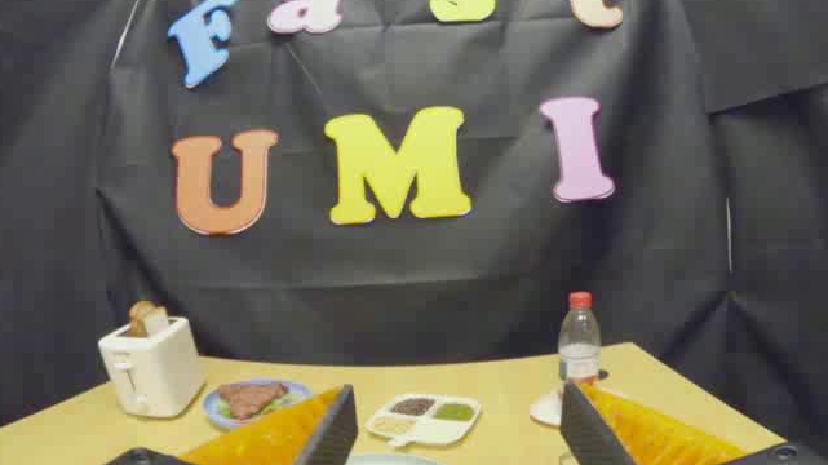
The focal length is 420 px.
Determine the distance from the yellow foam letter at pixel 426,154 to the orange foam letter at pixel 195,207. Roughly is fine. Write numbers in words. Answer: Sixty-five centimetres
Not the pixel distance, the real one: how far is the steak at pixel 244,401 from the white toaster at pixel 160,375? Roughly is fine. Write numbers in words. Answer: Fifteen centimetres
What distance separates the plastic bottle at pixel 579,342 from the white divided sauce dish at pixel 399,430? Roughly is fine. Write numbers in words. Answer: Thirty centimetres
